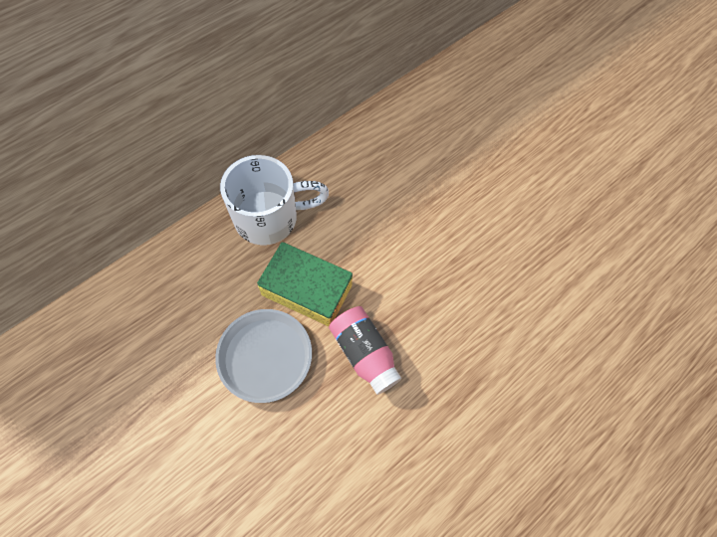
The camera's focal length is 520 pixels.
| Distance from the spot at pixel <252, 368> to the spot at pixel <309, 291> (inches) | 4 |
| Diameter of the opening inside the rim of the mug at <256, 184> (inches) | 3 |
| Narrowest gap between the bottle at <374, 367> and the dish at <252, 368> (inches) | 1 |
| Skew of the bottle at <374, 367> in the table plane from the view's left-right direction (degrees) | 58 |
